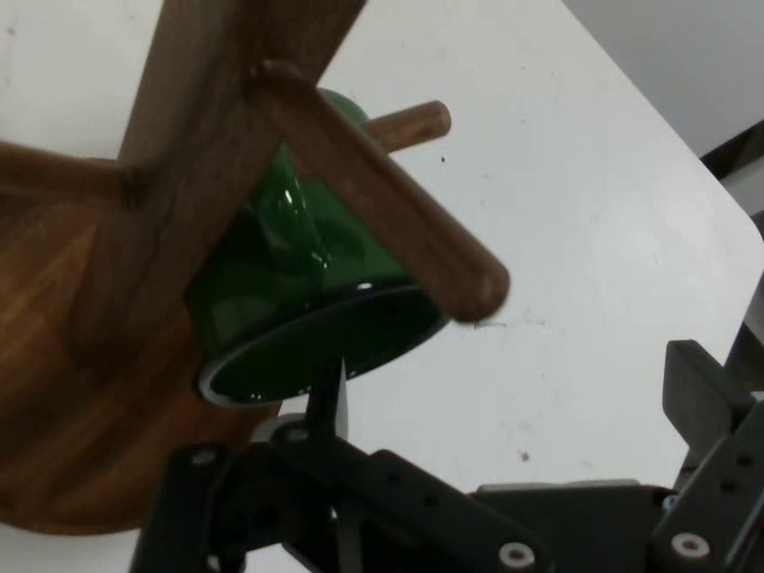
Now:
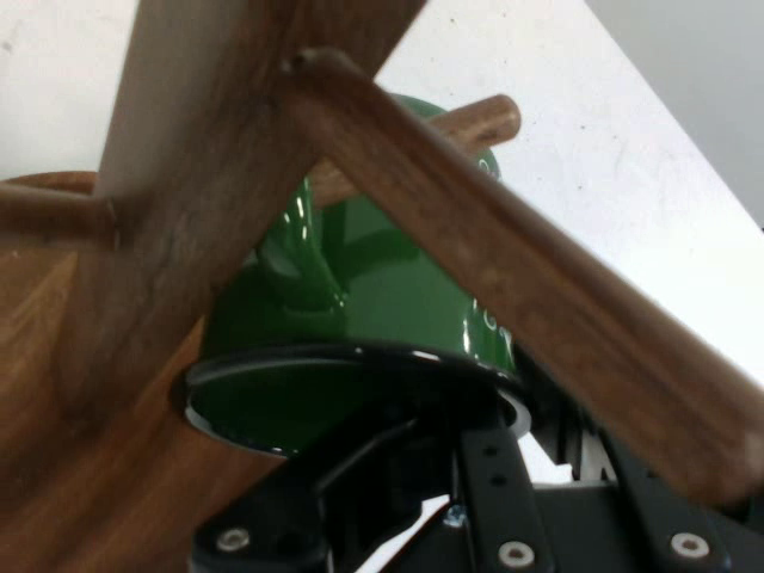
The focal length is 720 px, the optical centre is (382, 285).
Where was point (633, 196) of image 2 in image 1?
[568, 124]
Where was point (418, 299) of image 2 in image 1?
hidden
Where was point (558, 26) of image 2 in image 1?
out of view
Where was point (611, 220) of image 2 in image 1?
[550, 146]
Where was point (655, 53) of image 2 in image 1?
out of view
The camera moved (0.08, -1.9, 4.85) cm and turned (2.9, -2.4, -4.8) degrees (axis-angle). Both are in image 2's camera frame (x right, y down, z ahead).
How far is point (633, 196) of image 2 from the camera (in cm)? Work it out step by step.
Same point in image 1: (568, 124)
Lens distortion: small
Without the rotation = (568, 124) rotated by (-2.9, 2.4, 4.8) degrees = (610, 177)
Disparity in x = 610 - 633 = -23 px
Pixels from centre = 610 - 382 = 228 px
Depth = (focal length × move right - pixels from centre × move ahead) / disparity = (720 × 0.08 - 228 × 4.85) / (-23) = (57.6 - 1105.8) / (-23) = -1048.2 / (-23) = 45.6 cm
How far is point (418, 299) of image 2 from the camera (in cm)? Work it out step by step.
Same point in image 1: hidden, so can't triangulate
Depth ≈ 15.1 cm
